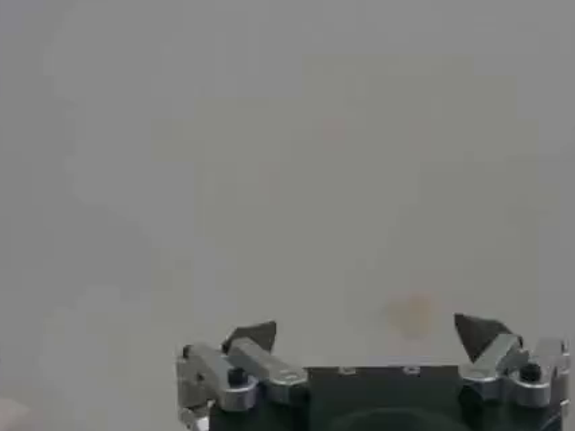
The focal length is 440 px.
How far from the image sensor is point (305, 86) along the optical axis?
2.182ft

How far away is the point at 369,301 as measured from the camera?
63.9 centimetres

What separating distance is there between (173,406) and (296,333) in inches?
8.02

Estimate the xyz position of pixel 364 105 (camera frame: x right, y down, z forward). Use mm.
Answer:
(117, -165, 654)

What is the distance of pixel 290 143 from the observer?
66.4 cm

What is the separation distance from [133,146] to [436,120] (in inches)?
17.97

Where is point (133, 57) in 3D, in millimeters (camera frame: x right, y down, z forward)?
(-228, -238, 700)

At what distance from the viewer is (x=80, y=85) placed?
27.91 inches

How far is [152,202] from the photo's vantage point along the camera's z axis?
0.68 meters

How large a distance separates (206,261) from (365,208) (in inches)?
9.75

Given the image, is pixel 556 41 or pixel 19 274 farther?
pixel 19 274

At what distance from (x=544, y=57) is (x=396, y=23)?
23.2 cm

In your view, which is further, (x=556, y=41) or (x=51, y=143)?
(x=51, y=143)

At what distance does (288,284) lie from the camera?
0.65 m

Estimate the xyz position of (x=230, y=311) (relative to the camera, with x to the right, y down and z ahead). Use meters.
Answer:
(-0.080, 0.141, 0.658)

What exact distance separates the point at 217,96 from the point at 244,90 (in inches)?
1.62

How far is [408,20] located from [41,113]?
57.1 centimetres

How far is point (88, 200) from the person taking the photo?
2.285 feet

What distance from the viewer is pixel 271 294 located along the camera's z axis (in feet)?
2.14

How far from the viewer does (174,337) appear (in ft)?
2.18
